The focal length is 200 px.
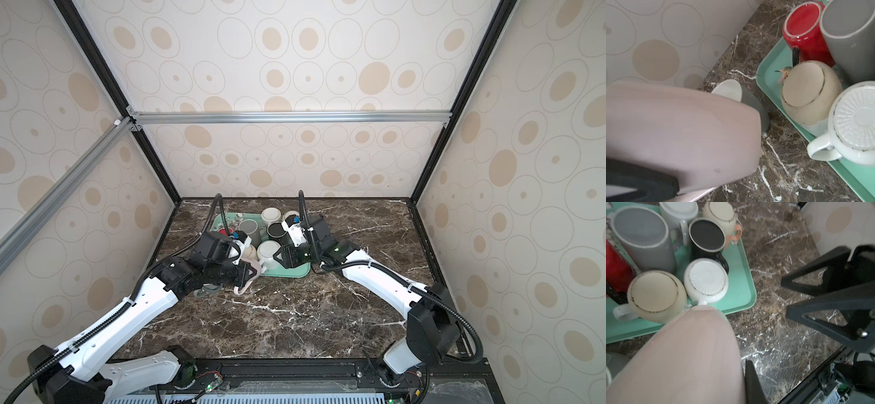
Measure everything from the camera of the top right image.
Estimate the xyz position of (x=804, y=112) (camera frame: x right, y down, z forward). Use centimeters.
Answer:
(8.4, 1.4, 24.8)

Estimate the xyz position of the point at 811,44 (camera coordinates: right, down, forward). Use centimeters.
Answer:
(11.4, -8.6, 31.1)

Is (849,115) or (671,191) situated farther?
(849,115)

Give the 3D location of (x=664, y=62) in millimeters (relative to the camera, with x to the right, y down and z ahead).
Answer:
(-192, -94, 633)

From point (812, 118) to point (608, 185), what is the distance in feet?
0.661

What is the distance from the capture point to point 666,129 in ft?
0.496

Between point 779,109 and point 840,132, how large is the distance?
0.584 feet

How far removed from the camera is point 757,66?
19.59 inches

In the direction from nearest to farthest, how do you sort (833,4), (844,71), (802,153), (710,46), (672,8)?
(833,4)
(844,71)
(802,153)
(672,8)
(710,46)

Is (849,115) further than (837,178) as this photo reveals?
No

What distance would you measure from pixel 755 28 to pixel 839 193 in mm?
445

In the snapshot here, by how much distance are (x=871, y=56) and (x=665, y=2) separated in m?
0.505

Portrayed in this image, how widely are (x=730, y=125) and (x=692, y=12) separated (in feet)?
1.677

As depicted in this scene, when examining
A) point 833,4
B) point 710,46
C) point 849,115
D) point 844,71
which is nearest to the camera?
point 849,115

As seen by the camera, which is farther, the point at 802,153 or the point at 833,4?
the point at 802,153

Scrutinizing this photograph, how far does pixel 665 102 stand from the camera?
0.159 metres

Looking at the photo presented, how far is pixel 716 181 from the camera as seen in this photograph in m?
0.161

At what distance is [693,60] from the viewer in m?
0.661

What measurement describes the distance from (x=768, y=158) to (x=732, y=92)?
0.419 ft

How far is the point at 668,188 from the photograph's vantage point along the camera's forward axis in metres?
0.143

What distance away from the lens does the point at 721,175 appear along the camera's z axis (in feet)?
0.525

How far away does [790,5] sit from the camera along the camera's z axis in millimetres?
510

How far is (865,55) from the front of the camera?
23.4 centimetres
